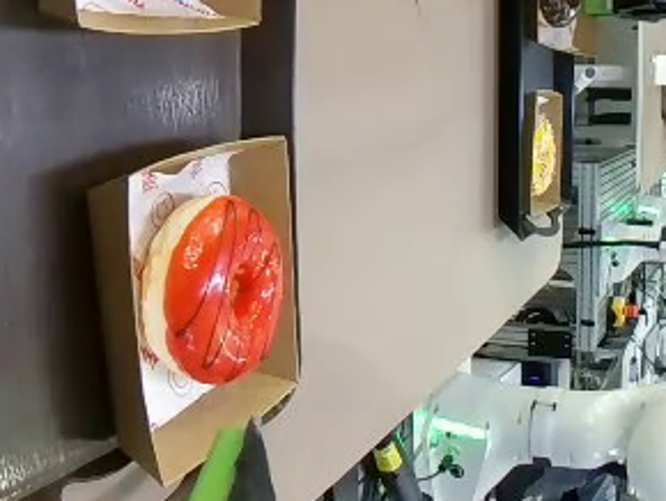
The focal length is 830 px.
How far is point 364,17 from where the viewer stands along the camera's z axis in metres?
0.59

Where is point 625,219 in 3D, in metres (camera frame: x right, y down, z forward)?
(1.003, -0.098, 2.740)

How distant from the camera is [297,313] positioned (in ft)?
1.55

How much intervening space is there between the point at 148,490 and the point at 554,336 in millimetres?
2419

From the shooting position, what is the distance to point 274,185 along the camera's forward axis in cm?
45.2

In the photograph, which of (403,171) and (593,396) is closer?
(403,171)

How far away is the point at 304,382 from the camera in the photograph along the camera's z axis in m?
0.56

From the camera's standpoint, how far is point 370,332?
64.2cm

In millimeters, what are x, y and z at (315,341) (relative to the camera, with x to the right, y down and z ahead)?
(-13, 62, 566)

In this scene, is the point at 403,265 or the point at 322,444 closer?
the point at 322,444

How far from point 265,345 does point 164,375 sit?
2.19 inches

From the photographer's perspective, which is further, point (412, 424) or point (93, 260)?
point (412, 424)

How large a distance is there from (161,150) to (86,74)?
0.06 metres

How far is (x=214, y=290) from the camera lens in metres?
0.39

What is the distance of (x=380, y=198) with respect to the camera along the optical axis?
639 mm

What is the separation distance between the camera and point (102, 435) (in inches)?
14.90

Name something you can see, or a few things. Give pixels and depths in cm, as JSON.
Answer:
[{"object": "red donut", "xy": [217, 288], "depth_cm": 39.2}]

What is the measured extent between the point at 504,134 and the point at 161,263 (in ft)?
1.98
